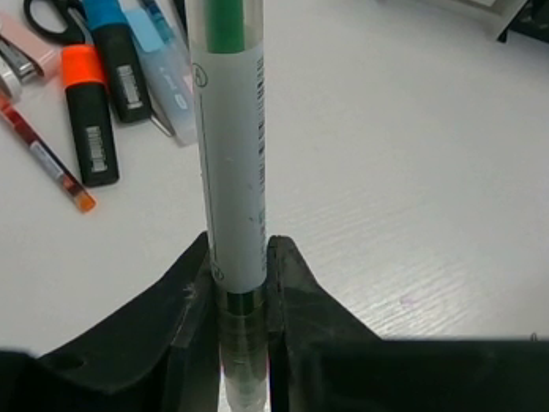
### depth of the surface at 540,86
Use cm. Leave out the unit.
51.1

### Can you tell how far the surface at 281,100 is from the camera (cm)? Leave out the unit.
45.8

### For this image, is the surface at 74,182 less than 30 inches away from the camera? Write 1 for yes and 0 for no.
1

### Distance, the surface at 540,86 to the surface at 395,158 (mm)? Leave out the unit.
159

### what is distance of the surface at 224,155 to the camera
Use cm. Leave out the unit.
9.1

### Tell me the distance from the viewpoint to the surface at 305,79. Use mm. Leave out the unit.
470

